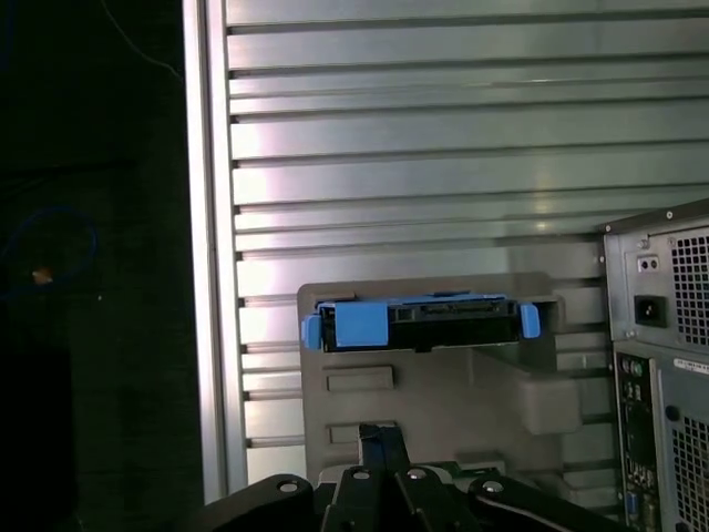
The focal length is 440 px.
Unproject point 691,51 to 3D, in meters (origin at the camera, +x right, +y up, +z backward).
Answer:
(0.305, 0.199, -0.393)

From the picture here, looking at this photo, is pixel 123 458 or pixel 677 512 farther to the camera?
pixel 123 458

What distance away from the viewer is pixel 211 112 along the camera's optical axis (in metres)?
0.39

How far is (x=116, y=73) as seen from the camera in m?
1.20

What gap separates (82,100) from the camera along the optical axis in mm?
1198

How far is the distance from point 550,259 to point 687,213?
0.369ft

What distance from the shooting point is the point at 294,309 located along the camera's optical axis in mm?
375

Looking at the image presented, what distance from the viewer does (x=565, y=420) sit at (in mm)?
232

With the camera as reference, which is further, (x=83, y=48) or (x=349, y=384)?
(x=83, y=48)

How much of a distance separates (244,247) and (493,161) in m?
0.23

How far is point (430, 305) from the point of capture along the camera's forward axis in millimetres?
225

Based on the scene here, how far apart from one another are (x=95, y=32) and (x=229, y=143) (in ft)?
3.85

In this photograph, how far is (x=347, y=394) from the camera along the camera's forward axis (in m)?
0.36

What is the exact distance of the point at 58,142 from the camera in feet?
3.91

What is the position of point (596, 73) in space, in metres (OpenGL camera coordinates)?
(0.217, 0.178, -0.390)

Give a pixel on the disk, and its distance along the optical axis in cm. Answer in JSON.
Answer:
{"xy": [421, 321], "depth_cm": 22.2}

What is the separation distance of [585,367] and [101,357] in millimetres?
1199

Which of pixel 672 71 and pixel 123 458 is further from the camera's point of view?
pixel 123 458
